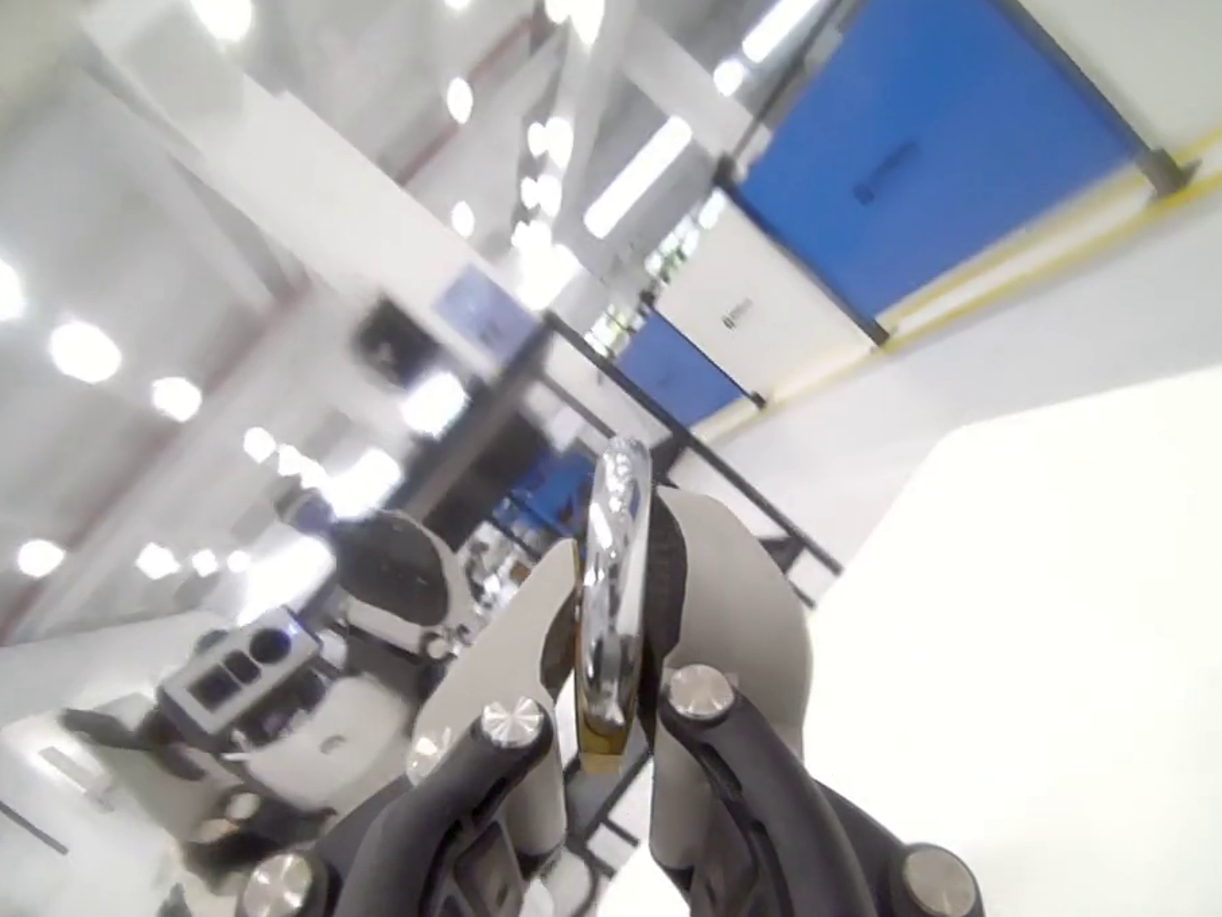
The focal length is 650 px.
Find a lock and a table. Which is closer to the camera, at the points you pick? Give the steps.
Lock: pixel (610, 642), depth ≈ 10.0 cm
Table: pixel (1123, 612), depth ≈ 34.8 cm
Depths: 10.0 < 34.8
Closer: lock
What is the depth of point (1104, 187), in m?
1.924
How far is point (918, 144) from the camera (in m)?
2.139
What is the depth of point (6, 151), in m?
2.484
